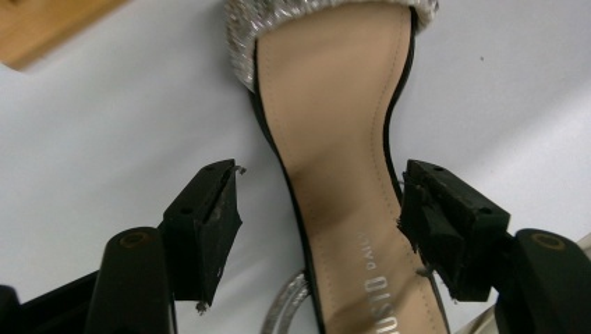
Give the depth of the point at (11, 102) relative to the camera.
Roughly 5.9in

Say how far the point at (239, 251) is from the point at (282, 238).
Roughly 1.0in

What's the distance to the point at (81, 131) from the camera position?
Roughly 6.1in

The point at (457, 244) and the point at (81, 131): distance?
Roughly 6.9in

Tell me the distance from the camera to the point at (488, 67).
Roughly 6.7in

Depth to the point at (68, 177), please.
Roughly 6.1in

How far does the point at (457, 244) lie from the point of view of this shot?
Roughly 2.8in

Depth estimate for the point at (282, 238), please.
Roughly 6.5in

